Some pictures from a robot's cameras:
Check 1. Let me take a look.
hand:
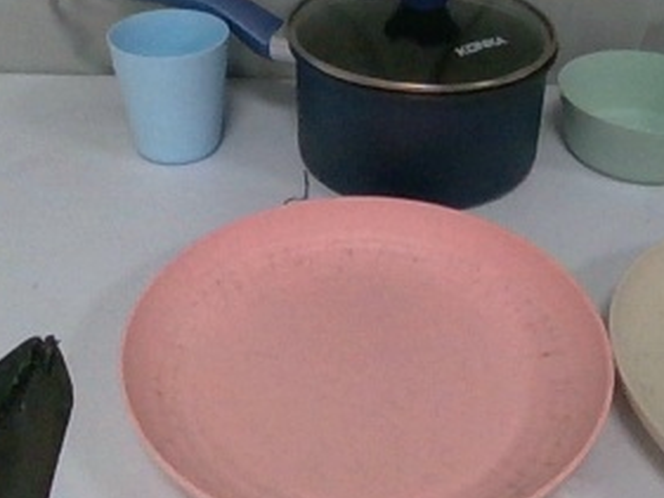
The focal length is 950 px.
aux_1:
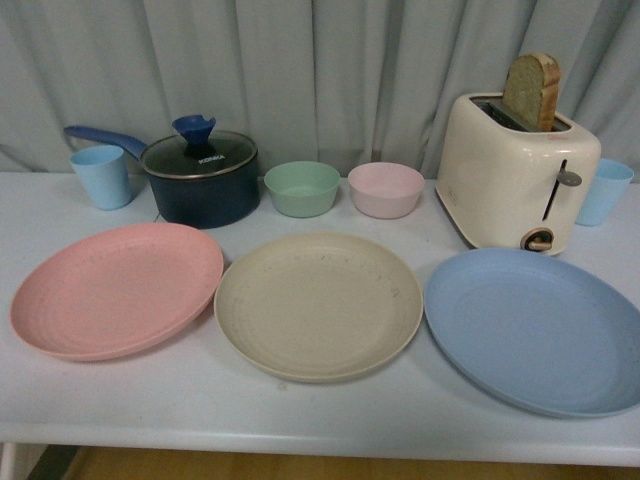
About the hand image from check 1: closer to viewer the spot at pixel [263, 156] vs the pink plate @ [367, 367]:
pink plate @ [367, 367]
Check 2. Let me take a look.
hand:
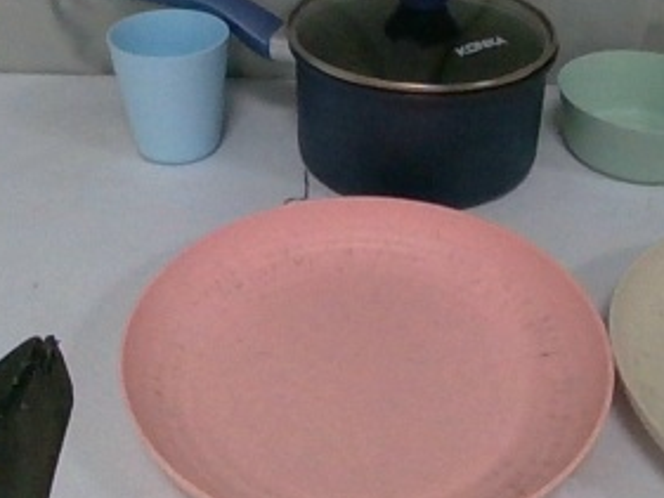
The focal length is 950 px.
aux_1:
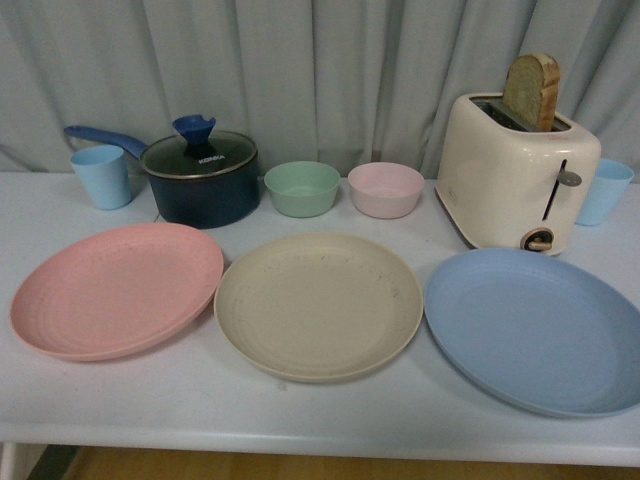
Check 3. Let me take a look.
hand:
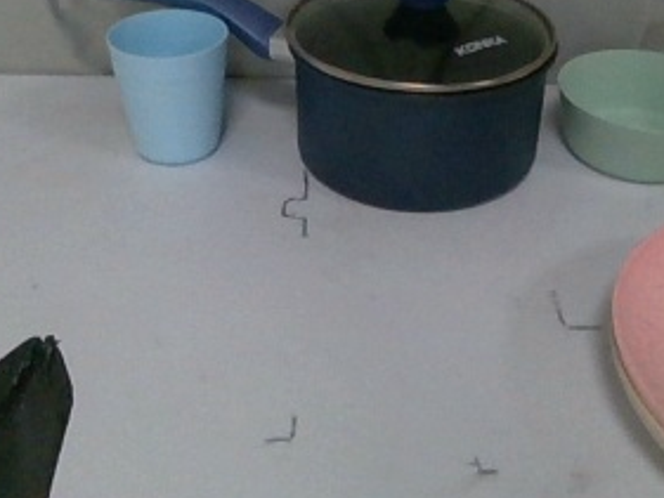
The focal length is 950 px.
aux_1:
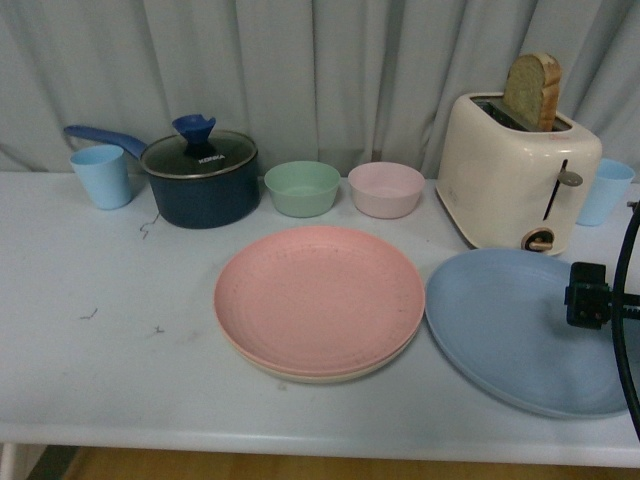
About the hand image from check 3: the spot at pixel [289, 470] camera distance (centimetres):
42.1
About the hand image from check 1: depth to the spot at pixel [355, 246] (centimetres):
53.6
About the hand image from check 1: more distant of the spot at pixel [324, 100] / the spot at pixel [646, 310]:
spot at pixel [324, 100]
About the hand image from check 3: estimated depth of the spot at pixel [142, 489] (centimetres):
41.4
